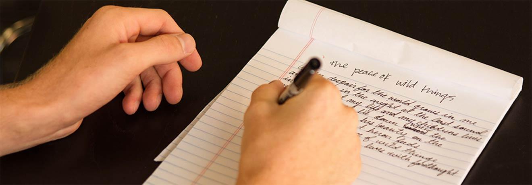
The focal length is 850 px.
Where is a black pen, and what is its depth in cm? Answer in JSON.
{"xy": [300, 80], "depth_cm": 67.2}
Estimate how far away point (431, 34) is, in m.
0.89
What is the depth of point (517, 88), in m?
0.81
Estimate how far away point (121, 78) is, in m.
0.75
